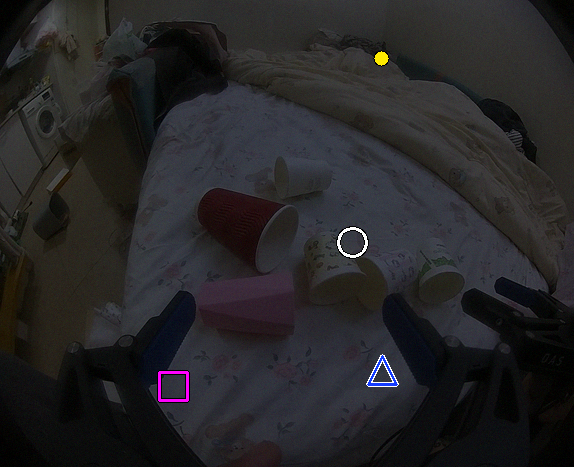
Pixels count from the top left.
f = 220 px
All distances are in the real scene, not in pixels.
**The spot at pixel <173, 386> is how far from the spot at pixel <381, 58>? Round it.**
161 cm

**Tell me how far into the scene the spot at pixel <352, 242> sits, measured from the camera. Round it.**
32 cm

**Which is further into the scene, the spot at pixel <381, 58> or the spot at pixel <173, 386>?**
the spot at pixel <381, 58>

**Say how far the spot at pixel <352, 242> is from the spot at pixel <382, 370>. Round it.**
19 cm

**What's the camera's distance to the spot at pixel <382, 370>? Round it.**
20 cm

